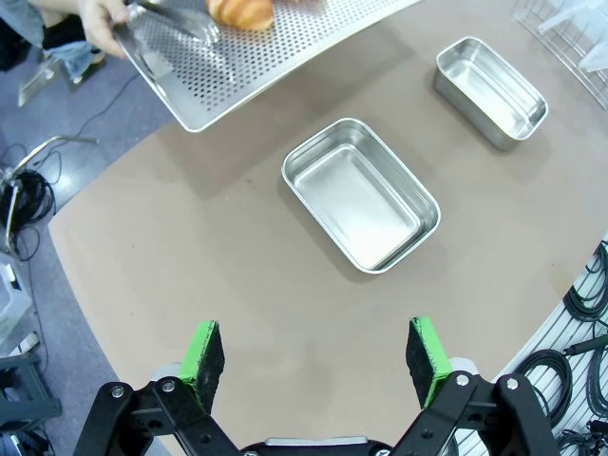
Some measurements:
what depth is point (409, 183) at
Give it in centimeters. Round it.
42

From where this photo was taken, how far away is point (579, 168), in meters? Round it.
0.45

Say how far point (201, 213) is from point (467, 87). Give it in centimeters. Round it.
46

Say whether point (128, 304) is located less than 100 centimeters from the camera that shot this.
Yep.

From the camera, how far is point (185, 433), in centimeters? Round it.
8

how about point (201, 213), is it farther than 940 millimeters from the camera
Nope.

